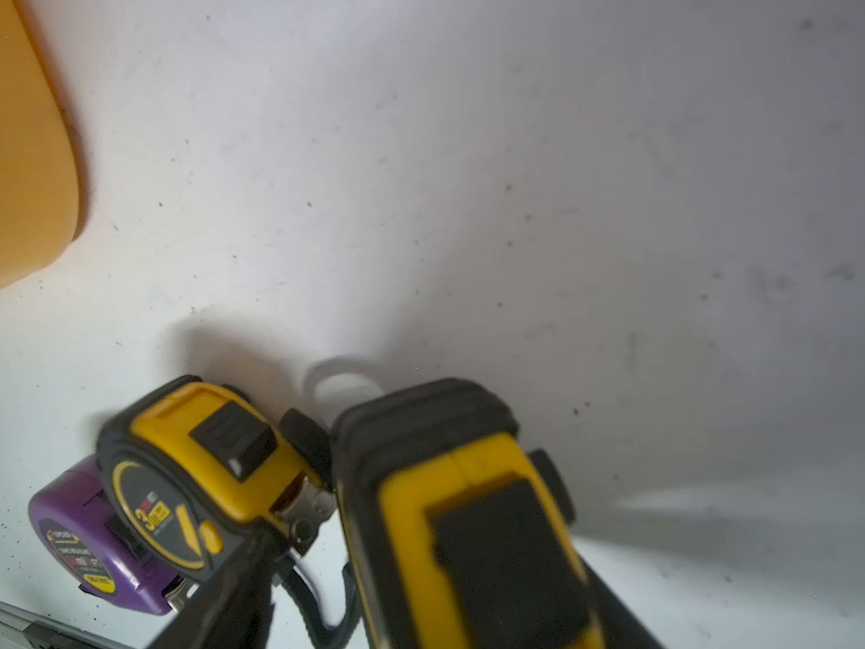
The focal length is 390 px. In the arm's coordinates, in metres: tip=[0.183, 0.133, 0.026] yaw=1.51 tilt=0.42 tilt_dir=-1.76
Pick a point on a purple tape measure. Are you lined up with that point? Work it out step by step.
Purple tape measure: pixel (79, 528)
Where the gripper would land: (430, 487)
Error right in the picture ≈ -0.135 m
Error up in the picture ≈ -0.044 m
Picture right, in the arm's axes = (cos(yaw), sin(yaw)) = (cos(1.51), sin(1.51)) = (0.061, 0.998)
Picture up, in the arm's axes = (-sin(yaw), cos(yaw)) = (-0.998, 0.061)
Move = error right × picture right + error up × picture up = -0.135 × (0.061, 0.998) + (-0.044) × (-0.998, 0.061) = (0.036, -0.137) m
Goal = tip + move = (0.183, 0.133) + (0.036, -0.137) = (0.219, -0.004) m
Length of the move = √(0.036² + (-0.137)²) = 0.142 m
Lined up (within 0.02 m)? 0.142 ≥ 0.02, so no
